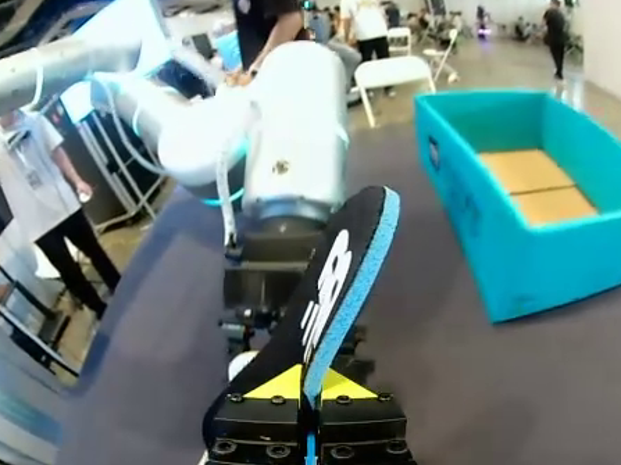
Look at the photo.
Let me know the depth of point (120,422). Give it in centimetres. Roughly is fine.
Somewhere near 28 centimetres.

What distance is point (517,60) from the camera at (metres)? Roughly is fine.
I'd say 3.66 metres.

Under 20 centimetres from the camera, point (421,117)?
no

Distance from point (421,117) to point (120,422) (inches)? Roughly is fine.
The distance is about 26 inches.

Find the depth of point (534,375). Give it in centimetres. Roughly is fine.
It's roughly 21 centimetres from the lens.

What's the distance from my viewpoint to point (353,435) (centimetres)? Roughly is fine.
It's 7 centimetres away.

